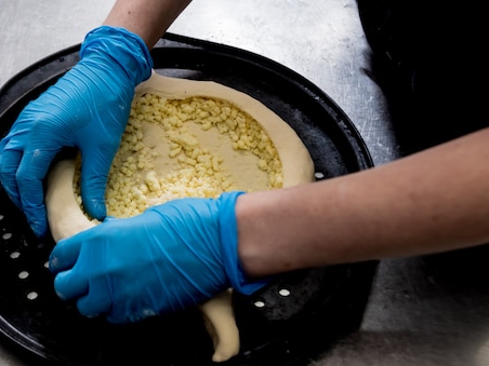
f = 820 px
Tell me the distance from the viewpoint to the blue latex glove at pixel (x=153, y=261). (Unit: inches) About 26 inches.
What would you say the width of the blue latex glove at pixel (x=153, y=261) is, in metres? About 0.08 metres across.
